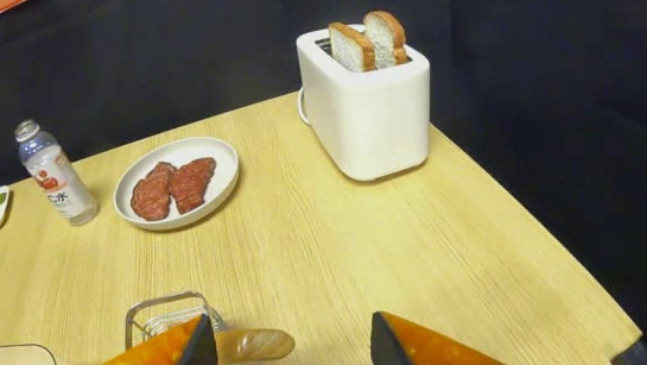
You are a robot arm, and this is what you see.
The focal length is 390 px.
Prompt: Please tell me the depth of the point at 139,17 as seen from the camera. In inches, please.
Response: Roughly 22.3in.

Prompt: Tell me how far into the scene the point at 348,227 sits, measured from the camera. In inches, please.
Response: The point at 348,227 sits about 17.1in away.

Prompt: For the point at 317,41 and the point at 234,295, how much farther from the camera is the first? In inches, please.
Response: 4.1in.

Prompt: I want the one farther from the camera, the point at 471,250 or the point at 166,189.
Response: The point at 166,189 is further.

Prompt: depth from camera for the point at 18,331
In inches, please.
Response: The camera is 13.8in from the point at 18,331.

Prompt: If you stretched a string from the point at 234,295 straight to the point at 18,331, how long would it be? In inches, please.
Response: 12.7in or so.

